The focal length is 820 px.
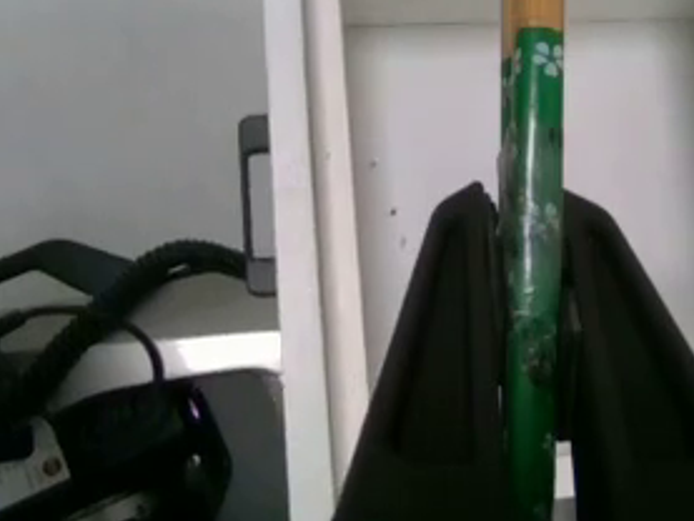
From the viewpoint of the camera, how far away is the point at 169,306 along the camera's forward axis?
649mm

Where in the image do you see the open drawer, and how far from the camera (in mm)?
(657, 161), 522 mm

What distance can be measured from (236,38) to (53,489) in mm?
505

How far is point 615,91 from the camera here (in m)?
0.533

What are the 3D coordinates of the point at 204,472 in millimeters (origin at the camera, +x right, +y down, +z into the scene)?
(-111, 166, 660)

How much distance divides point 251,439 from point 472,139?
0.278m

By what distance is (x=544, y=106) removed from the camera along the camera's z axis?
104 mm

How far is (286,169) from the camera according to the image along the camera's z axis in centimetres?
34.9

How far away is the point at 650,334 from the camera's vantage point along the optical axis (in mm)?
95

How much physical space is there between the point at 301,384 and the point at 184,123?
0.615 metres

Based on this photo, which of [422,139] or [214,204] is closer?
[422,139]

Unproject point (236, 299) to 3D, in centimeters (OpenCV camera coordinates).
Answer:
(-8.7, 3.1, 65.9)

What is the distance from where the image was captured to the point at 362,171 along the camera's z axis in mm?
531

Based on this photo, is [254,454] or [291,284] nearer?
[291,284]

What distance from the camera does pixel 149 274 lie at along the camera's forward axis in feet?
2.136

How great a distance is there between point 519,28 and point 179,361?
552 mm

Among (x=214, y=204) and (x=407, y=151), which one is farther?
(x=214, y=204)

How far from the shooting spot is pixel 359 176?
0.530 m
